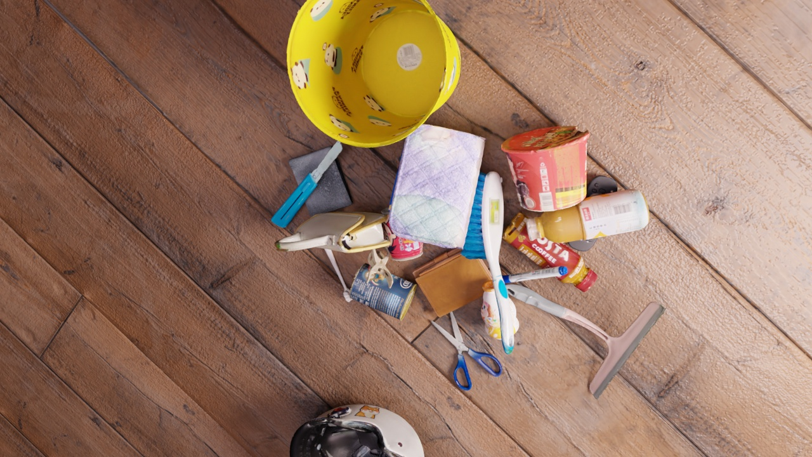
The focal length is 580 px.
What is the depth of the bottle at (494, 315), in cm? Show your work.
Edges: (482, 286), (500, 337)
True size across the line of sight ≈ 9.9 cm
Size in the image = √((500 - 482)² + (337 - 286)²) = 54 px
Depth = focal length × true size / size in the image = 580 × 9.9 / 54 = 106.3 cm
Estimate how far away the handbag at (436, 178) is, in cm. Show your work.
Edges: (448, 128), (423, 243)
True size across the line of sight ≈ 19.6 cm
Size in the image = √((448 - 423)² + (243 - 128)²) = 118 px
Depth = focal length × true size / size in the image = 580 × 19.6 / 118 = 96.3 cm
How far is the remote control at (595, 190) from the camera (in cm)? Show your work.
Edges: (607, 176), (575, 250)
True size across the line of sight ≈ 13.8 cm
Size in the image = √((607 - 575)² + (250 - 176)²) = 81 px
Depth = focal length × true size / size in the image = 580 × 13.8 / 81 = 98.8 cm
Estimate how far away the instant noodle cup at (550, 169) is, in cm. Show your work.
Edges: (501, 149), (586, 149)
True size across the line of sight ≈ 13.9 cm
Size in the image = 586 - 501 = 85 px
Depth = focal length × true size / size in the image = 580 × 13.9 / 85 = 94.8 cm
